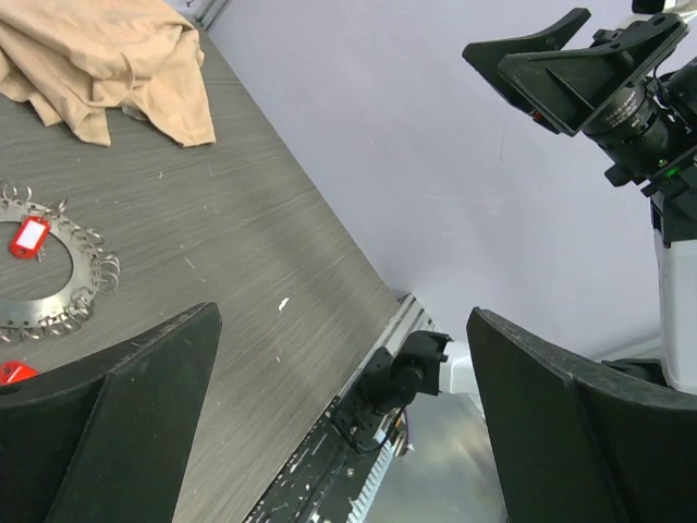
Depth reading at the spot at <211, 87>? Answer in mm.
773 mm from the camera.
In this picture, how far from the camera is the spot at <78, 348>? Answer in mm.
It's roughly 403 mm from the lens.
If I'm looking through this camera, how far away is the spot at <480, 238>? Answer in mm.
Roughly 828 mm from the viewpoint.
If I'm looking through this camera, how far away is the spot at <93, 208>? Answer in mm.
It's roughly 485 mm from the lens.
